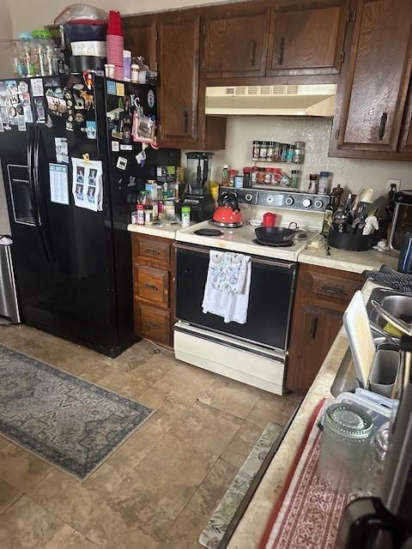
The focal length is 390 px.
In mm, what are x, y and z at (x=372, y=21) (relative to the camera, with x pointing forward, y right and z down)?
(1896, 809, -1236)

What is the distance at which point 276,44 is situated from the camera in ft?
6.96

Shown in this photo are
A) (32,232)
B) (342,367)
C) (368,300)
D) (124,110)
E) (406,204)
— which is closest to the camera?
(342,367)

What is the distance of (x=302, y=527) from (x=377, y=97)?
6.56ft

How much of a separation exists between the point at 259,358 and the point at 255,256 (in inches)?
25.1

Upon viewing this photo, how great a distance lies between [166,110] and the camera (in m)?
2.56

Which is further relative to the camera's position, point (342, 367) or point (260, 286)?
point (260, 286)

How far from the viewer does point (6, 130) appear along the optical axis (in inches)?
105

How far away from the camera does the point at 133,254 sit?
2.73 meters

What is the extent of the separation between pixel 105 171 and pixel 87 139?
0.21 meters

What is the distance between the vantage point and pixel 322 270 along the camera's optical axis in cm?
210

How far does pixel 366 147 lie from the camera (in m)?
2.08

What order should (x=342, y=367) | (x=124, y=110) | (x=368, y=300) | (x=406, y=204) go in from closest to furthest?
1. (x=342, y=367)
2. (x=368, y=300)
3. (x=406, y=204)
4. (x=124, y=110)

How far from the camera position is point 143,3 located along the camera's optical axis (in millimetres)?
2502

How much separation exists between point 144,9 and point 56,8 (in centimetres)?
85

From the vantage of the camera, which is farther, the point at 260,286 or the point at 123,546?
the point at 260,286

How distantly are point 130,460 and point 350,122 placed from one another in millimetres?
2082

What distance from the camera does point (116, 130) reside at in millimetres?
2363

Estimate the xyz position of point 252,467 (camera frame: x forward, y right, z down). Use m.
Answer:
(1.90, 0.23, 0.94)

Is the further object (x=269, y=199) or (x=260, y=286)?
(x=269, y=199)

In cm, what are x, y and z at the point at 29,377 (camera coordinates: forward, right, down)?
(253, -115, 67)

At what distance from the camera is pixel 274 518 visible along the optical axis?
670 mm

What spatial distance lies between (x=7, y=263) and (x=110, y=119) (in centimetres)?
149
